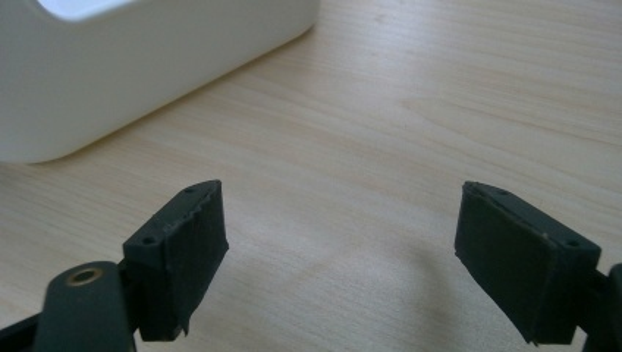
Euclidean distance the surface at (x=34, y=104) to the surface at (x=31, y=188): 42 millimeters
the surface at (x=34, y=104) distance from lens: 115 millimeters
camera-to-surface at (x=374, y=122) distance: 149 millimeters
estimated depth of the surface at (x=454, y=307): 106 millimeters
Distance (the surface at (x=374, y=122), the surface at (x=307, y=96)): 36 millimeters
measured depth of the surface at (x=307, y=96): 159 millimeters
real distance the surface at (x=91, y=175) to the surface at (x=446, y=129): 160 millimeters
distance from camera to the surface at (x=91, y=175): 138 millimeters
